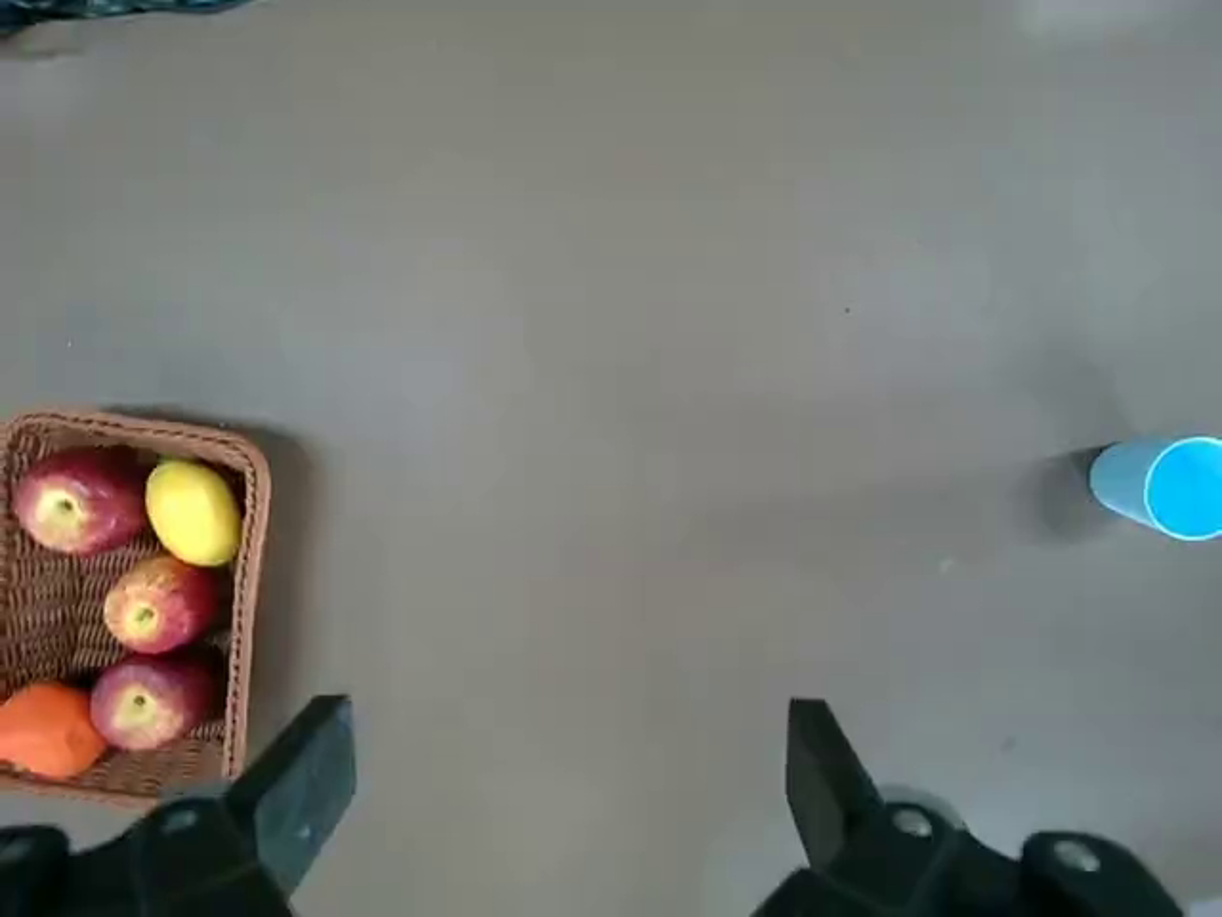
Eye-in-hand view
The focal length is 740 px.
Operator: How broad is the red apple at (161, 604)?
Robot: Around 7.3 centimeters across.
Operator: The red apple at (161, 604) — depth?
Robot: It's 54.1 centimeters away.
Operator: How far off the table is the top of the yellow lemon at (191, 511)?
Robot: It reaches 7.5 centimeters.
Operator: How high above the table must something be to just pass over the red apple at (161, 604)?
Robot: Its top is 6.7 centimeters up.
